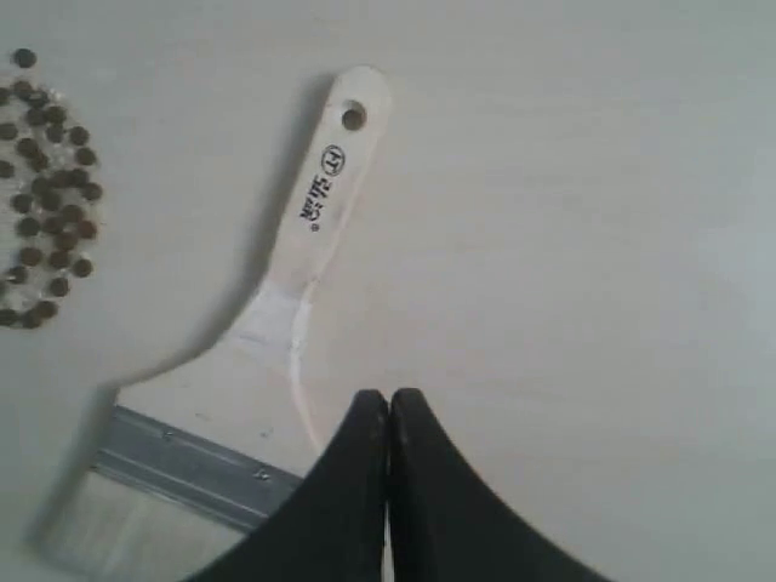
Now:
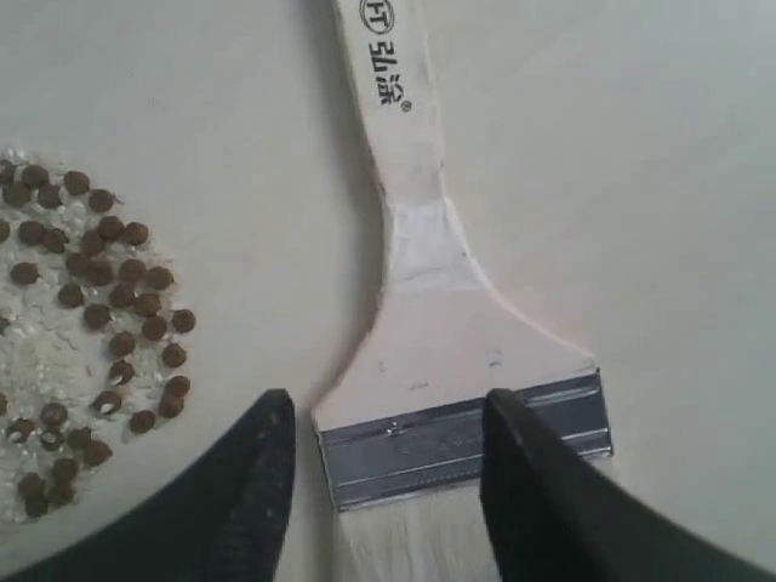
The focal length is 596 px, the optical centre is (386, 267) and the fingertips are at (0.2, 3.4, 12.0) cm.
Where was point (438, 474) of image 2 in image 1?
[177, 491]
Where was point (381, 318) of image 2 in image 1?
[207, 353]
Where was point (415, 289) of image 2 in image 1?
[243, 348]
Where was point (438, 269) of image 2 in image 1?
[267, 345]
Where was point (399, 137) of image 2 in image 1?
[298, 243]
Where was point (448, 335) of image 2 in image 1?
[245, 394]
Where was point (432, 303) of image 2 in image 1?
[248, 366]
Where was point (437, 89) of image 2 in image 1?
[341, 230]
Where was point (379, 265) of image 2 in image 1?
[236, 318]
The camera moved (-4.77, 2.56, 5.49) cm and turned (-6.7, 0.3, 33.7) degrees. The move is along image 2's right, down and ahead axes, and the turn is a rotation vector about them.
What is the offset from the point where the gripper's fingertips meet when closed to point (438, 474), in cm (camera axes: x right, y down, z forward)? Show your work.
Match in image 1: (177, 491)
Lens distortion: small
Without the rotation = (177, 491) rotated by (6.7, -0.3, -33.7) degrees = (316, 493)
Shift in x = 316 - 438 = -122 px
Pixels from centre = 316 - 386 = -70 px
Depth = (focal length × move right - pixels from centre × move ahead) / shift = (596 × (-4.77) - (-70) × 5.49) / (-122) = (-2842.92 - (-384.3)) / (-122) = -2458.62 / (-122) = 20.2 cm
Right of the camera = (x - centre x) × depth / focal length = (438 - 386) × 20.2 / 596 = 1.8 cm
Down from the camera = (y - centre y) × depth / focal length = (474 - 267) × 20.2 / 596 = 7.0 cm
Offset = (right, down, depth) - fingertips = (1.8, 7.0, 20.2) - (0.2, 3.4, 12.0) = (1.6, 3.6, 8.2) cm
If I closed now, would that point be between the fingertips? no
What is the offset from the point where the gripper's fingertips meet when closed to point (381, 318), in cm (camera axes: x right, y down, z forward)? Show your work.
Match in image 1: (207, 353)
Lens distortion: small
Without the rotation = (207, 353) rotated by (6.7, -0.3, -33.7) degrees = (264, 371)
Shift in x = 264 - 381 = -117 px
Pixels from centre = 264 - 386 = -122 px
Depth = (focal length × move right - pixels from centre × move ahead) / shift = (596 × (-4.77) - (-122) × 5.49) / (-117) = (-2842.92 - (-669.78)) / (-117) = -2173.14 / (-117) = 18.6 cm
Right of the camera = (x - centre x) × depth / focal length = (381 - 386) × 18.6 / 596 = -0.2 cm
Down from the camera = (y - centre y) × depth / focal length = (318 - 267) × 18.6 / 596 = 1.6 cm
Offset = (right, down, depth) - fingertips = (-0.2, 1.6, 18.6) - (0.2, 3.4, 12.0) = (-0.4, -1.8, 6.6) cm
If I closed now, would that point be between the fingertips? no
